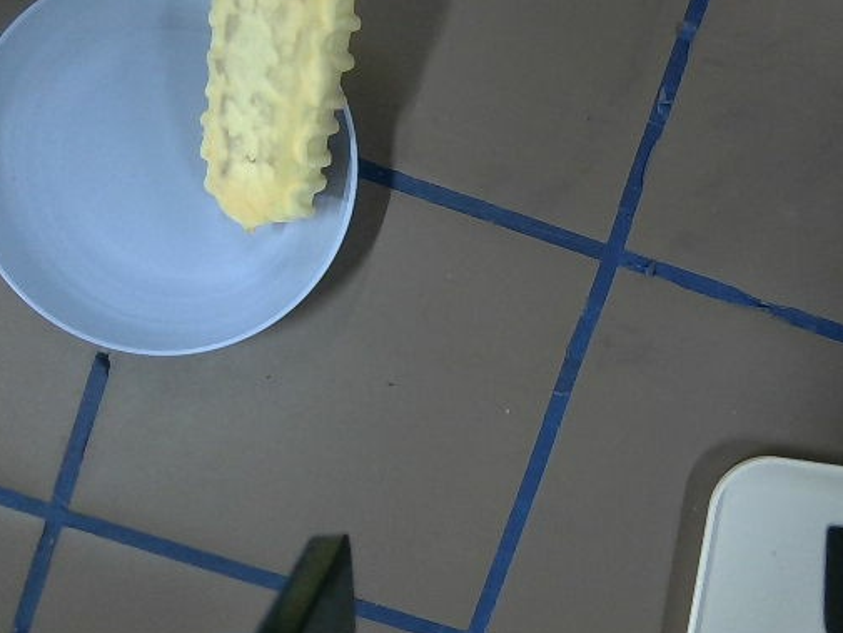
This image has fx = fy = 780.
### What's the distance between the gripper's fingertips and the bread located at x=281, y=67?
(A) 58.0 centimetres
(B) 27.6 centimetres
B

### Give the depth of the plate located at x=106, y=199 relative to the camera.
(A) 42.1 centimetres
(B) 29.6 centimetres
A

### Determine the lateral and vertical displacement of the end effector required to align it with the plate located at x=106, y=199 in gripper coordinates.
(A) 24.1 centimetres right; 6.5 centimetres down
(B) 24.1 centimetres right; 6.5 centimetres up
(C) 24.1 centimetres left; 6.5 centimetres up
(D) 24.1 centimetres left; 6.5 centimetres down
C

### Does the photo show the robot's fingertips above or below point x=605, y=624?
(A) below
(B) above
B

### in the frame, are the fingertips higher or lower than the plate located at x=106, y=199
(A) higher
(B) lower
B

